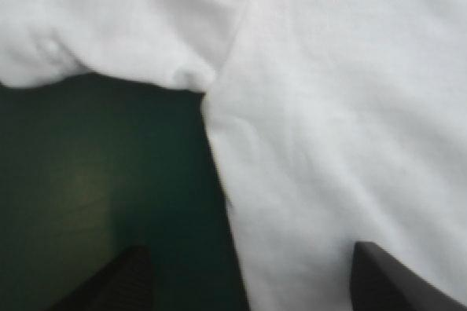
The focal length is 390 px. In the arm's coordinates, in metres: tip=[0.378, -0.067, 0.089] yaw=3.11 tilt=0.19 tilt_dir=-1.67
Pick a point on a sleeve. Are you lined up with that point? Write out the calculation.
Sleeve: pixel (168, 43)
Going straight down, the gripper lands at: (253, 265)
Offset right in the picture ≈ -0.022 m
Offset up in the picture ≈ 0.069 m
Picture right, in the arm's axes = (cos(yaw), sin(yaw)) = (cos(3.11), sin(3.11)) = (-1.000, 0.032)
Picture up, in the arm's axes = (-sin(yaw), cos(yaw)) = (-0.032, -1.000)
Move = offset right × picture right + offset up × picture up = -0.022 × (-1.000, 0.032) + 0.069 × (-0.032, -1.000) = (0.020, -0.070) m
New position = tip + move = (0.378, -0.067) + (0.020, -0.070) = (0.398, -0.137) m
Length of the move = √(0.020² + (-0.070)²) = 0.073 m
Lined up (within 0.02 m)? 0.073 ≥ 0.02, so no
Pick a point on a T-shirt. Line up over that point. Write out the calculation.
T-shirt: pixel (354, 113)
Going straight down, the gripper lands at: (253, 265)
Offset right in the picture ≈ 0.033 m
Offset up in the picture ≈ 0.047 m
Picture right, in the arm's axes = (cos(yaw), sin(yaw)) = (cos(3.11), sin(3.11)) = (-1.000, 0.032)
Picture up, in the arm's axes = (-sin(yaw), cos(yaw)) = (-0.032, -1.000)
Move = offset right × picture right + offset up × picture up = 0.033 × (-1.000, 0.032) + 0.047 × (-0.032, -1.000) = (-0.035, -0.046) m
New position = tip + move = (0.378, -0.067) + (-0.035, -0.046) = (0.343, -0.113) m
Length of the move = √((-0.035)² + (-0.046)²) = 0.058 m
Lined up already (within 0.02 m)? 0.058 ≥ 0.02, so no
